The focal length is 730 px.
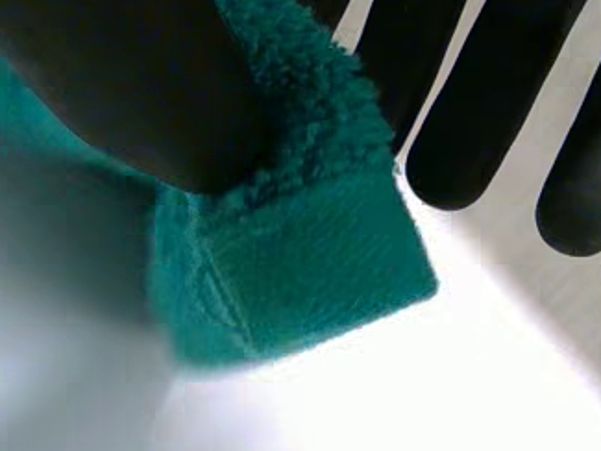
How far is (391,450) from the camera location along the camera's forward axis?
13.68 inches

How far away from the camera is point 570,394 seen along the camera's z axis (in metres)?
0.538

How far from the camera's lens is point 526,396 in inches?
19.15

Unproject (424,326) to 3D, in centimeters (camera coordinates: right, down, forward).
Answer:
(7.8, 6.3, 45.1)

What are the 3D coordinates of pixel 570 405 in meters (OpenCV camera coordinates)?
(0.200, 0.134, 0.525)

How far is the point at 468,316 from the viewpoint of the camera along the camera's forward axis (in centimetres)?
50.7

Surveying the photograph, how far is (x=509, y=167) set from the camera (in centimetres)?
60.4

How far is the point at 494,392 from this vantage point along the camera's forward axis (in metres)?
0.459

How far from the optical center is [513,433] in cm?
44.1

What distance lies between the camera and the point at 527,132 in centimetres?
59.0

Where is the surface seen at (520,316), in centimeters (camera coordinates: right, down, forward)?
(17.7, 7.4, 57.6)

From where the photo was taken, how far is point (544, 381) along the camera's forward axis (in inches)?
20.56
